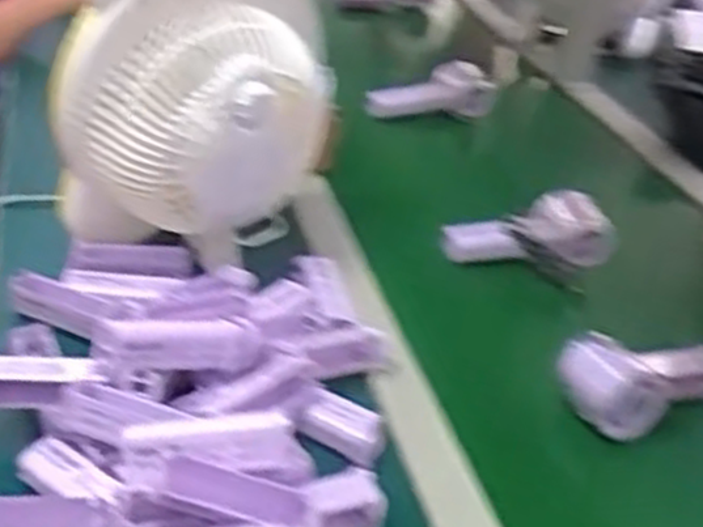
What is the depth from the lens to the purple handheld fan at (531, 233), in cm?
95.6
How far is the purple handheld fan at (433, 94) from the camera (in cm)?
126.7
